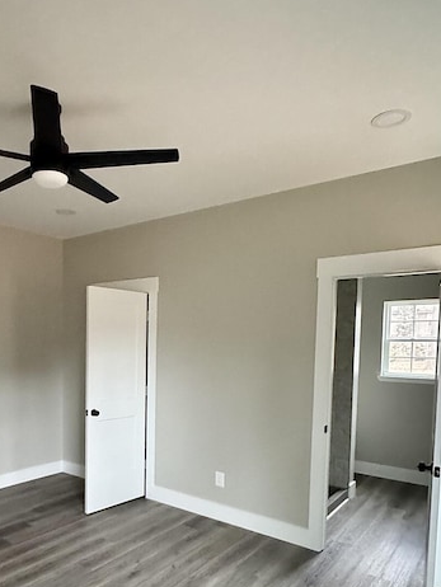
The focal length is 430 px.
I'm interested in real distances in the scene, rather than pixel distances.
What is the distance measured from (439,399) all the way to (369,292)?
322 cm

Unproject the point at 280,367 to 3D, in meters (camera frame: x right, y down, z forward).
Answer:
(0.45, 0.62, 3.50)

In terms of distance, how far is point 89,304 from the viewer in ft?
11.8

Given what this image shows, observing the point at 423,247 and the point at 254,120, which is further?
the point at 423,247

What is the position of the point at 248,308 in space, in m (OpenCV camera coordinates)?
(0.20, 0.16, 3.71)

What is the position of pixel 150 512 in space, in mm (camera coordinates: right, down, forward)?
(-632, 2018, 3623)

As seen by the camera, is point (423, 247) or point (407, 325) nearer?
point (423, 247)

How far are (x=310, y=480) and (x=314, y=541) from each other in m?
0.47

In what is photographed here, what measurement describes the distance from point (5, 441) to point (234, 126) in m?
3.69

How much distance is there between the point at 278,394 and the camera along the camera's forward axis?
3469 mm

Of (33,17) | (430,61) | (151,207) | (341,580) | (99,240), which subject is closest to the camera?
(33,17)

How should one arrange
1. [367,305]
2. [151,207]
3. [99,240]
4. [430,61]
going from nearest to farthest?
[430,61] → [151,207] → [99,240] → [367,305]

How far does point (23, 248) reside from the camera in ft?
14.8

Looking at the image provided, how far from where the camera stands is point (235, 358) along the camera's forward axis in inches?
146

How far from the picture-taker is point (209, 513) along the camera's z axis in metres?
3.62

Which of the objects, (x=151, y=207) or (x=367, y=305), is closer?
(x=151, y=207)

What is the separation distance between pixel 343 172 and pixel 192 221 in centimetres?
131

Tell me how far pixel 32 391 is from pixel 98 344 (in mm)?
1431

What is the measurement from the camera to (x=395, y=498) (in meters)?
4.45

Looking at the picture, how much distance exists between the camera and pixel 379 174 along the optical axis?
3.34m

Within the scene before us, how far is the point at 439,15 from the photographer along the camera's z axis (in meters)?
1.91

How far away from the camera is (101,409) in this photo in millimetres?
3658

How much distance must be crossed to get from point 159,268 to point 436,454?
2.73m
